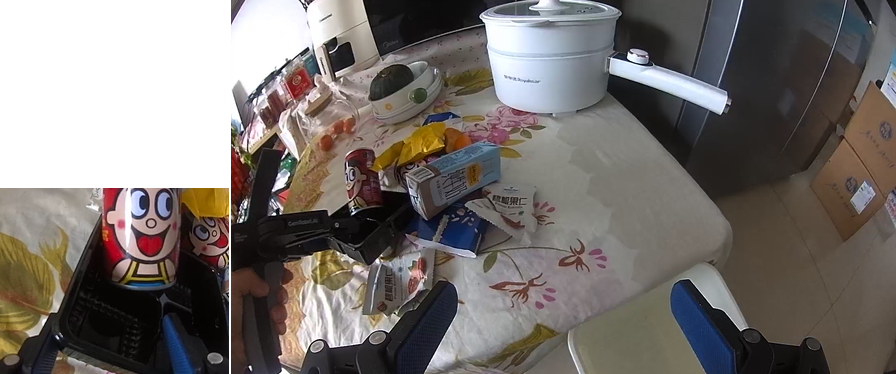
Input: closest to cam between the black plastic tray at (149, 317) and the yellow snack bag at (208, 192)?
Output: the black plastic tray
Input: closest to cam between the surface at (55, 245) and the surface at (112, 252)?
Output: the surface at (112, 252)
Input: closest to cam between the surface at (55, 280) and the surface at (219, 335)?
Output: the surface at (219, 335)
